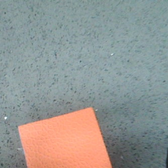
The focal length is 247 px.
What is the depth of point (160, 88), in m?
0.274
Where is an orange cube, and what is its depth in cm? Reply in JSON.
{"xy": [65, 154], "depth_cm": 18.5}
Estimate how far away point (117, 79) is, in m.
0.275
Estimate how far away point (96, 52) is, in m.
0.286
